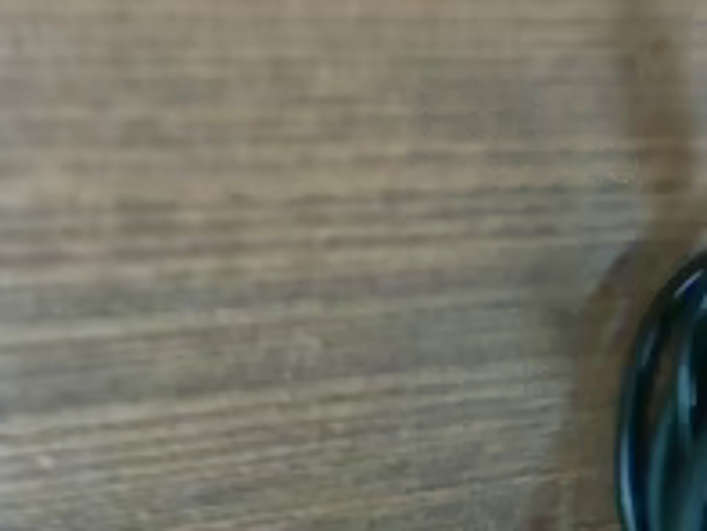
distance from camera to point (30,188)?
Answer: about 15.8cm
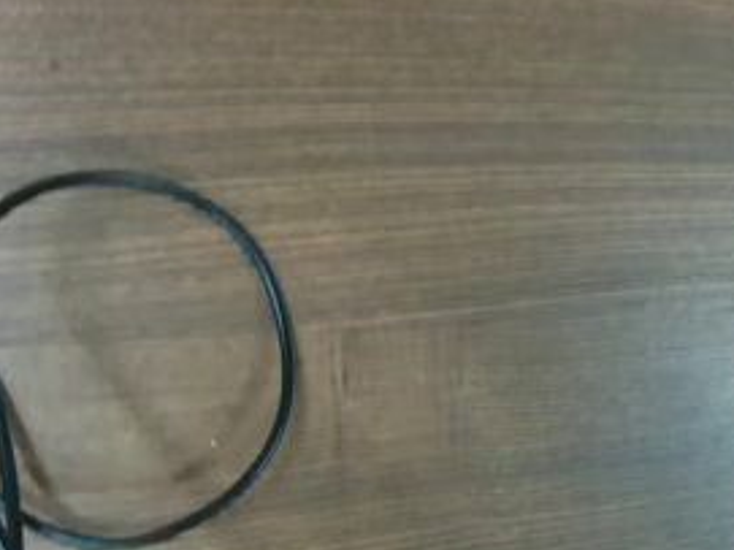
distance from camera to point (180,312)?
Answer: about 25.1cm
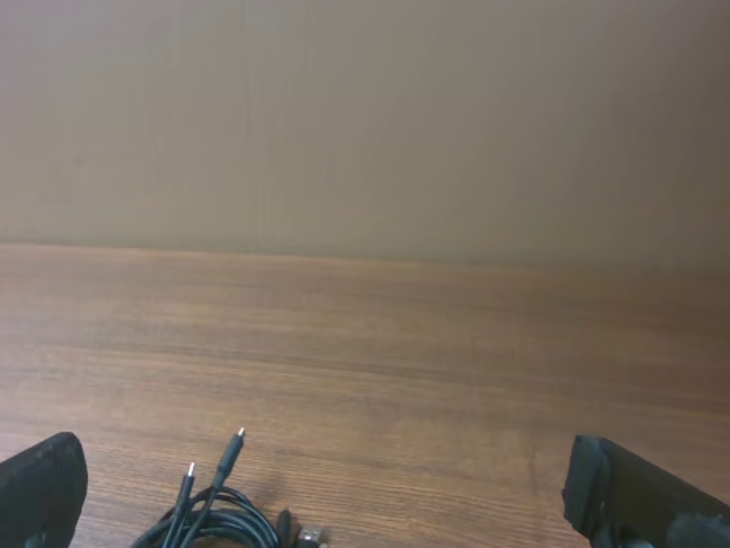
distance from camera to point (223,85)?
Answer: about 57.5cm
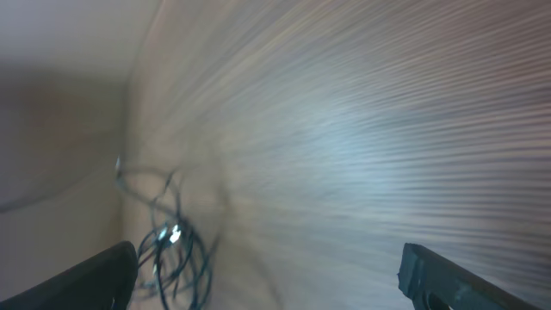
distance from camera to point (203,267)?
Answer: about 31.7cm
